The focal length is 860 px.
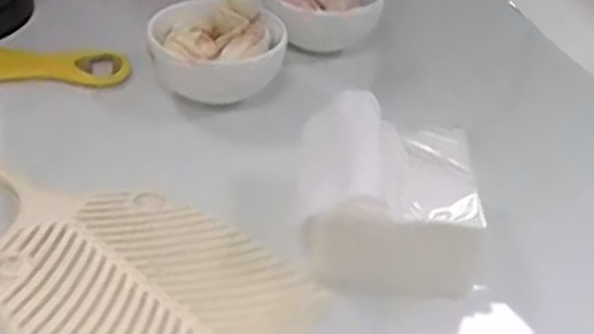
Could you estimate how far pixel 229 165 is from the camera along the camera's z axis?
26.12 inches

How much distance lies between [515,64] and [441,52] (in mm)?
57

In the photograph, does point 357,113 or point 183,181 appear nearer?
point 357,113

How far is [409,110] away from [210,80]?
15.8 centimetres

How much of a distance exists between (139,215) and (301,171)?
0.335 ft

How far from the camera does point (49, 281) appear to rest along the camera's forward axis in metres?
0.45

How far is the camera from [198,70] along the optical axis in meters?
0.58

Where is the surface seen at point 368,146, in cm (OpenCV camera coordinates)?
(3.8, -1.1, 46.6)

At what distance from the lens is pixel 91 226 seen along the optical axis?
0.49 meters

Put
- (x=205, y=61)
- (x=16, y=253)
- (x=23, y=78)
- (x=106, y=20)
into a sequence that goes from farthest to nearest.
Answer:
(x=106, y=20) → (x=23, y=78) → (x=205, y=61) → (x=16, y=253)

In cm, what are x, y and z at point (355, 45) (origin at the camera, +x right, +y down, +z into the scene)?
(4.7, -9.8, 69.4)

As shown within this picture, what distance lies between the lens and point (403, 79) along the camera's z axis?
0.67 metres

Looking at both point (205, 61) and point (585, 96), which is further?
point (585, 96)

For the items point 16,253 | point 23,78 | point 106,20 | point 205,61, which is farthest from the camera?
point 106,20

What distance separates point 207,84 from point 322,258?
0.19 metres

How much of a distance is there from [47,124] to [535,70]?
38.2 cm

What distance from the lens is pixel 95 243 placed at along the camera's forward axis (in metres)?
0.48

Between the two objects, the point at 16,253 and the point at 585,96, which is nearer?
the point at 16,253

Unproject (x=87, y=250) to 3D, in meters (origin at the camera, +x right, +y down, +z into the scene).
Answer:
(-0.116, 0.047, 0.471)

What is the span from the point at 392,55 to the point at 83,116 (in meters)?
0.25

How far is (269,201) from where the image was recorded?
1.691 feet

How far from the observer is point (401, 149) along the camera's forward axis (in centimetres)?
47.6

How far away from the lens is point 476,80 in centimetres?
67.1
